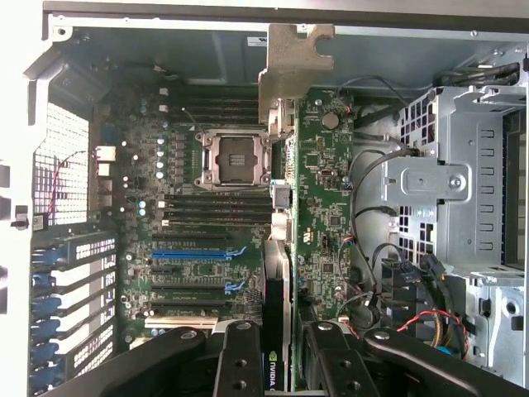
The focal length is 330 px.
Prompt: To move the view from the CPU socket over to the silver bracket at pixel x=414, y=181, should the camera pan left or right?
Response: right

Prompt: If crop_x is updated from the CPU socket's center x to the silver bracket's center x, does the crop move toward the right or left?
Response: right

